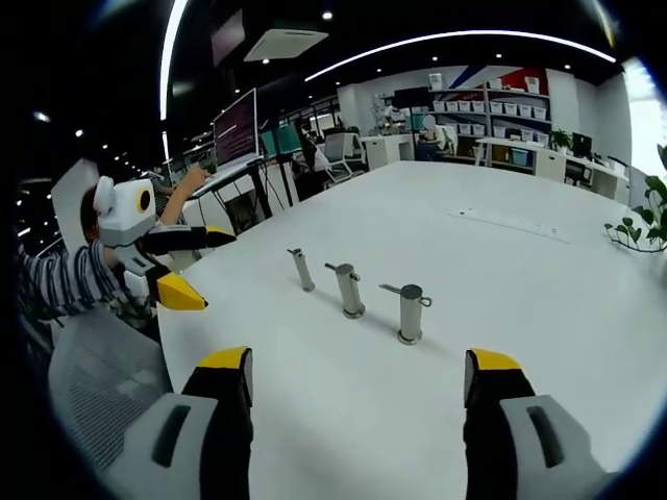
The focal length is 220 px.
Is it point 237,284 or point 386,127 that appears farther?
point 386,127

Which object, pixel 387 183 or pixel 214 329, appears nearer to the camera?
pixel 214 329

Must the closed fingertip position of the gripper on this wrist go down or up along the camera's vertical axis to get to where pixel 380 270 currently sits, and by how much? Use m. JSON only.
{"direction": "up", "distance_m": 0.039}

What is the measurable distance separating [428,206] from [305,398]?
1.522ft

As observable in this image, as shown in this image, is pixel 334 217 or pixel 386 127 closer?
pixel 334 217

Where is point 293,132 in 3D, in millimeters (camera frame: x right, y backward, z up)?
(-443, -1600, 1018)

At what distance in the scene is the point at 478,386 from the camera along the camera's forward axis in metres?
0.068

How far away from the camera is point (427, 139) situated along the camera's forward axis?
3.545 metres

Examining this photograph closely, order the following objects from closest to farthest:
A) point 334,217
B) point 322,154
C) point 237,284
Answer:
point 237,284, point 334,217, point 322,154

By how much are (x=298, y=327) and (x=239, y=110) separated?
74.3cm

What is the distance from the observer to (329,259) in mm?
366

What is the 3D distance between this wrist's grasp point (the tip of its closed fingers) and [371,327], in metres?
0.112

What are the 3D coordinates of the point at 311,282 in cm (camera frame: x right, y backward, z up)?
(-4.9, -30.3, -3.9)

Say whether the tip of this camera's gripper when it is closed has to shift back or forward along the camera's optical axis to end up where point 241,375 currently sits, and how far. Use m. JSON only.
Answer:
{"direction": "back", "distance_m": 0.047}

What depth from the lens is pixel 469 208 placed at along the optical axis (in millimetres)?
448

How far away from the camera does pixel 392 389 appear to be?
166 millimetres

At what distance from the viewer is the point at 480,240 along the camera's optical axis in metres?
0.334

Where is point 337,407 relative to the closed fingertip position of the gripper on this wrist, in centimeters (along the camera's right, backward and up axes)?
(-1.2, -3.3, -7.2)

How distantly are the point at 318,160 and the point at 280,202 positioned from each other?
2.399ft

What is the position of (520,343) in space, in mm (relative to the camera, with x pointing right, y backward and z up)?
(181, -162, -92)

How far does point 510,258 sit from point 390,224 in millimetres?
245

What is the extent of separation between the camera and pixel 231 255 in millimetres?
456

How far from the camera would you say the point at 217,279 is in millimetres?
377

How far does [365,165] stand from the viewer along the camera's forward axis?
3.452 meters

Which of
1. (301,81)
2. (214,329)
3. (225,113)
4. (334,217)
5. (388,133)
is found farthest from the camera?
(388,133)

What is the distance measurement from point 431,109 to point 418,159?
1.815 m

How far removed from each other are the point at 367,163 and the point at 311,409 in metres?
3.697
